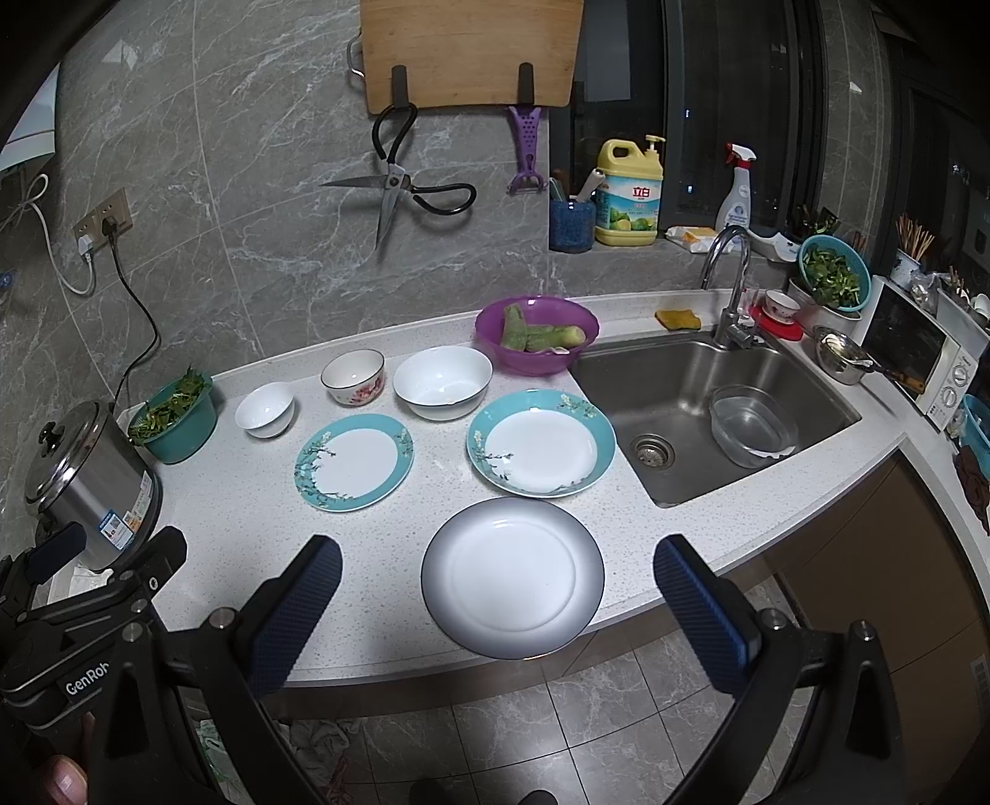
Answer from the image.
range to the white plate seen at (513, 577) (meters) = 0.392
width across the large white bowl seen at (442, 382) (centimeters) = 15.7
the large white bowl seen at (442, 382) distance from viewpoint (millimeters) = 633
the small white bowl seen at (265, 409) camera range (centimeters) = 58.4
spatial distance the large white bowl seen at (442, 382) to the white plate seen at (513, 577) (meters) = 0.357
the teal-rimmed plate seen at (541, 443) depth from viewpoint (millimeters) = 528
